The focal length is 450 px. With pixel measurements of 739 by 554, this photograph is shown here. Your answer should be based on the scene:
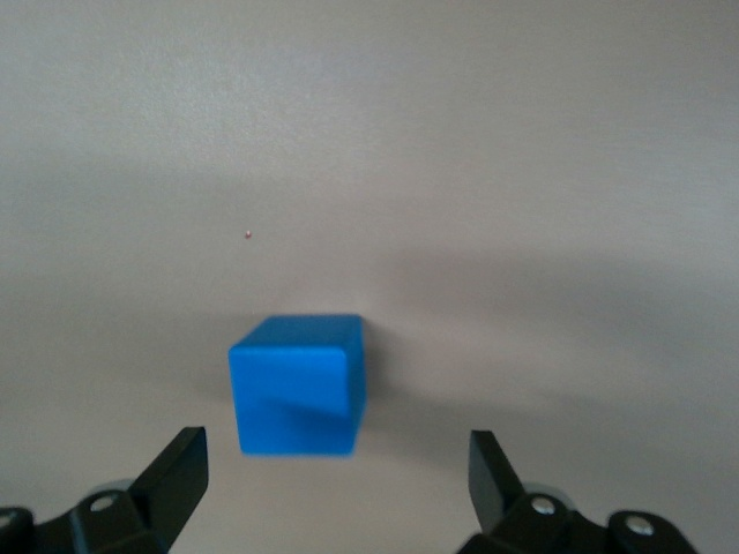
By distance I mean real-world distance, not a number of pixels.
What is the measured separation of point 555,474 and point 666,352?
0.274 feet

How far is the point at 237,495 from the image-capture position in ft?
0.83

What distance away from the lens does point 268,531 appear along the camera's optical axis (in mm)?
256

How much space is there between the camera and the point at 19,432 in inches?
10.18

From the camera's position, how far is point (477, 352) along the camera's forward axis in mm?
224

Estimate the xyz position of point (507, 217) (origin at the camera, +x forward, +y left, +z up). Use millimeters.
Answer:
(209, -63, 29)

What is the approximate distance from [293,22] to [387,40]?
43 millimetres

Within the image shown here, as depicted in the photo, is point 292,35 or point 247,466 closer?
point 292,35

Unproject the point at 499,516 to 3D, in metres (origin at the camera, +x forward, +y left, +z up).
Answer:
(0.114, -0.033, -0.061)

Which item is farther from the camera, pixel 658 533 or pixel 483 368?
pixel 483 368

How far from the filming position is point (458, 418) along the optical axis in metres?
0.23

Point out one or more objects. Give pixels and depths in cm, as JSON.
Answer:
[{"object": "blue block", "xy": [298, 387], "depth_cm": 18.3}]

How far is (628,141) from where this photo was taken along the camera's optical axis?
197mm

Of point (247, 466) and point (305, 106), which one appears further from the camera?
point (247, 466)

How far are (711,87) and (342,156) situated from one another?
0.535ft

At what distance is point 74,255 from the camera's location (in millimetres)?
233

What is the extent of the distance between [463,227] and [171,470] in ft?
0.51

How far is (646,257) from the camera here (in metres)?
0.21
